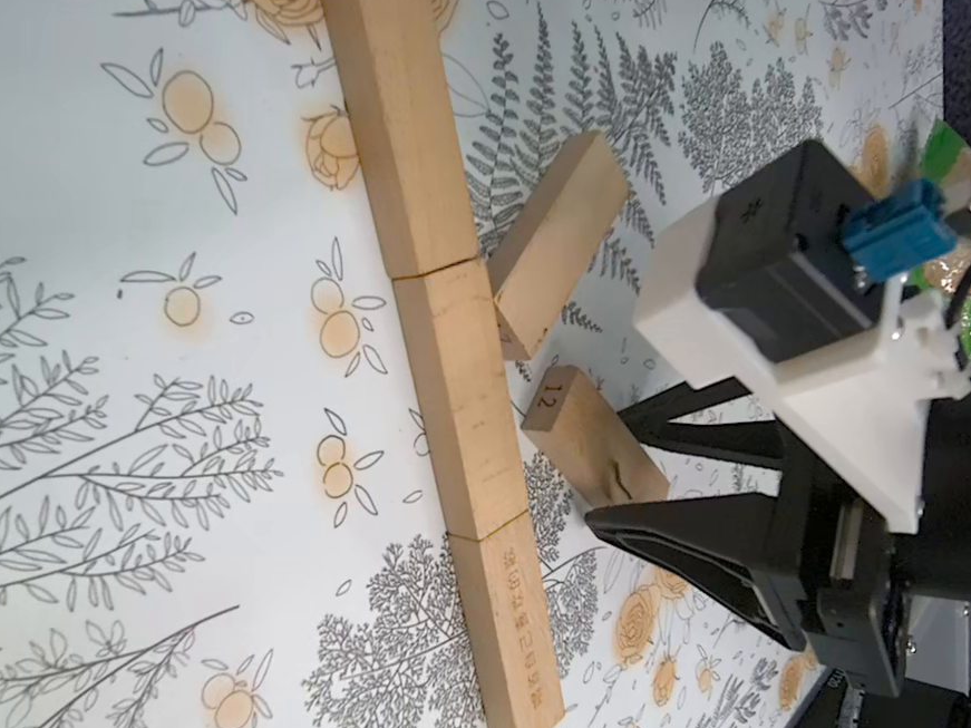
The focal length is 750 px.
> How wide does the hand have to open to take the plain tan rectangular wooden block at pixel (575, 204)? Measure in cm. Answer in JSON.
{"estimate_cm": 2.9}
> how far away is the plain tan rectangular wooden block at pixel (575, 204) from the camera in this shot
Measure in cm. Answer in JSON.
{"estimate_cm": 24.3}
